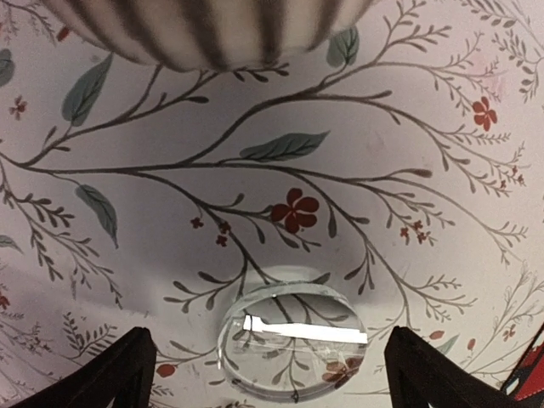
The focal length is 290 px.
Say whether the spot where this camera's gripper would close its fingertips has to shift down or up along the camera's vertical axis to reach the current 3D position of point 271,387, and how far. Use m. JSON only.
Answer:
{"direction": "down", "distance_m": 0.034}

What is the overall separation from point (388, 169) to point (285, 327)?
72 mm

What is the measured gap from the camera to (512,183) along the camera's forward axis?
0.330 ft

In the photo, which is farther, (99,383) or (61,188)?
(61,188)

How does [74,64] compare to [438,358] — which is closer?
[438,358]

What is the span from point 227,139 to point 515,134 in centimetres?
12.6

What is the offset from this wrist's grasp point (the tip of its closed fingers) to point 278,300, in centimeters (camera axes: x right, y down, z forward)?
(0.3, -1.4, 1.2)

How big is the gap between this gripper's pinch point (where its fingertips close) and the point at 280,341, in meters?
0.017

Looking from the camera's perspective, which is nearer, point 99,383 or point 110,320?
point 99,383

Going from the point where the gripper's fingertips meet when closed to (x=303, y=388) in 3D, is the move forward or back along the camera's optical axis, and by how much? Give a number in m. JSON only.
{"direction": "forward", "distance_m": 0.022}

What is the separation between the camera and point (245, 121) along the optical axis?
94mm

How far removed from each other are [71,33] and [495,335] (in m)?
0.253

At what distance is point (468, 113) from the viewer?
9.5cm

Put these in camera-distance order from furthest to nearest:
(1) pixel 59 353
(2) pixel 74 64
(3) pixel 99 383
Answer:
(1) pixel 59 353 → (2) pixel 74 64 → (3) pixel 99 383

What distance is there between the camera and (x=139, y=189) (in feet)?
0.317

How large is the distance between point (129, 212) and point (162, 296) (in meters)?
0.035

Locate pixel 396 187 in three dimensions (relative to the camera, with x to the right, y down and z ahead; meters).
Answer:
(0.046, -0.005, 0.099)

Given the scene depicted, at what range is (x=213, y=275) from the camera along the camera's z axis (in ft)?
0.339

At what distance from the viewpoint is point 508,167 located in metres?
0.099

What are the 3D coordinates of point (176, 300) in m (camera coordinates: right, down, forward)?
(-0.036, 0.039, 0.105)

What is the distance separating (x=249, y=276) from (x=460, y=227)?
8.9 cm

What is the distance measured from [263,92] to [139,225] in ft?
0.212

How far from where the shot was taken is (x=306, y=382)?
115mm

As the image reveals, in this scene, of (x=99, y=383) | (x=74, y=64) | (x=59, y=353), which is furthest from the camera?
(x=59, y=353)

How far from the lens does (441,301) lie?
4.31 inches

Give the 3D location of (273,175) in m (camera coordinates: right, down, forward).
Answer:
(0.001, -0.008, 0.097)

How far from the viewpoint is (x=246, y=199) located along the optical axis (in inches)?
3.87
